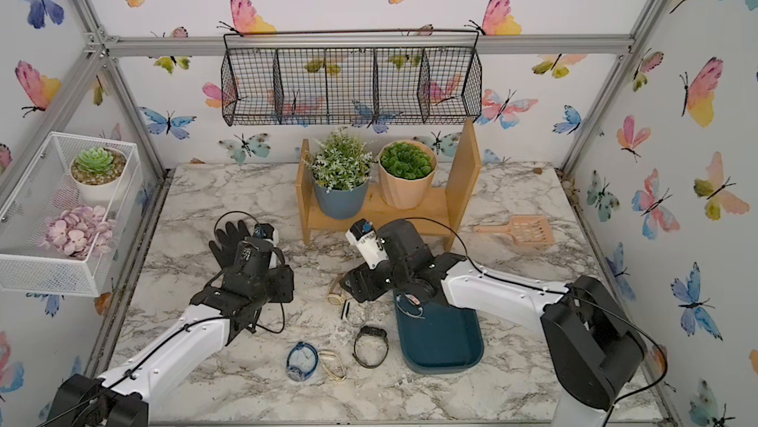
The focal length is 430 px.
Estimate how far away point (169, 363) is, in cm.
49.5
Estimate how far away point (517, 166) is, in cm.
124.3
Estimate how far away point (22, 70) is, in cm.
76.3
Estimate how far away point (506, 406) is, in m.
0.835
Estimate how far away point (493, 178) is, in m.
1.216
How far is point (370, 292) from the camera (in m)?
0.805
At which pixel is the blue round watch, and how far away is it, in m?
(302, 358), 0.890 m
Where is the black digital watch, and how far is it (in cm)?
(373, 330), 87.4 cm
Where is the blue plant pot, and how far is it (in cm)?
(343, 204), 104.4 cm
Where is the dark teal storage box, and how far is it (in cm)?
(455, 343), 89.7 cm
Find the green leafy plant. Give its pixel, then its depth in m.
(339, 163), 0.906 m
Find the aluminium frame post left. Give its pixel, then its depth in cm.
(103, 55), 94.7 cm
